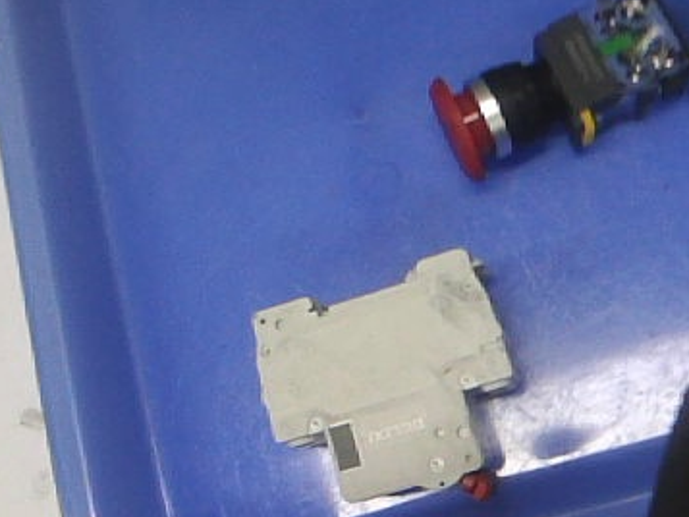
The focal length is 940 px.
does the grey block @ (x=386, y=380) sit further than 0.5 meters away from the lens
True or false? false
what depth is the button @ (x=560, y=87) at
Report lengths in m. around 0.299 meters
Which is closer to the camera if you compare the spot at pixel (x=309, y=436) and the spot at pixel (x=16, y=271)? the spot at pixel (x=309, y=436)
